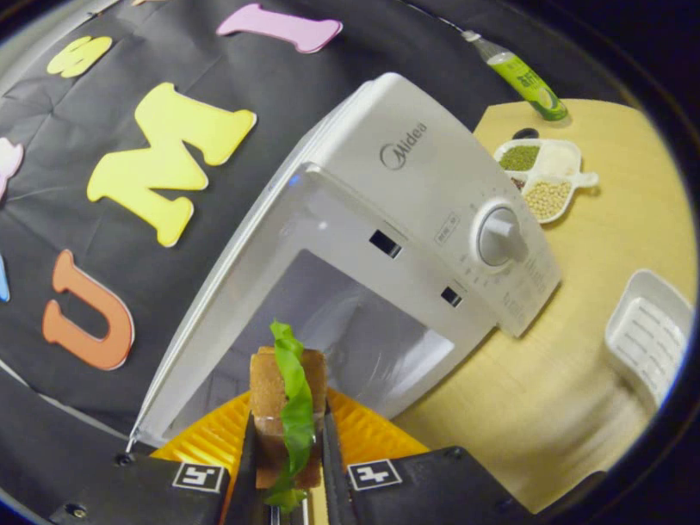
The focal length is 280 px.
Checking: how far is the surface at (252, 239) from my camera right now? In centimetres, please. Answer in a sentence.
The z-distance from the camera to the surface at (252, 239) is 15.0 cm.
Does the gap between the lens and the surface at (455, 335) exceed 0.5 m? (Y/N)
N
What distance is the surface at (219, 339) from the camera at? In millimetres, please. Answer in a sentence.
The surface at (219, 339) is at a depth of 169 mm.
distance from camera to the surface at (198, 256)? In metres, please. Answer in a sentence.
From the lens, the surface at (198, 256) is about 0.542 m away.
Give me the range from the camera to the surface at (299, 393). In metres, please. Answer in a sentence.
The surface at (299, 393) is at a depth of 0.099 m.
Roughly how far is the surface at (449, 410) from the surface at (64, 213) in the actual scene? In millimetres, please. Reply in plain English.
Straight-line distance, the surface at (449, 410) to the surface at (64, 213): 879 mm.
